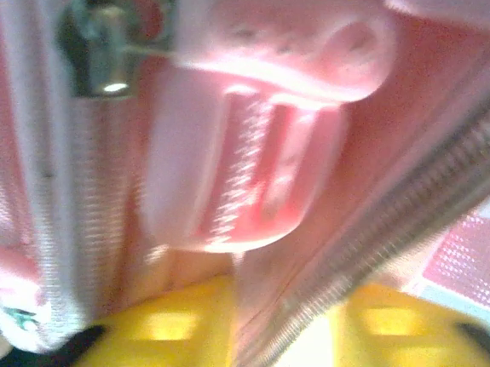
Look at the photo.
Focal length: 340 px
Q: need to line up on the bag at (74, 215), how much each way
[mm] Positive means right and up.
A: [-47, +28]
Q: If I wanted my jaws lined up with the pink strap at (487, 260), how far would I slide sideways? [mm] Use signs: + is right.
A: +76
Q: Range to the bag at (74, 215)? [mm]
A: 77
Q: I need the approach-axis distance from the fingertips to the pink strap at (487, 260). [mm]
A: 26
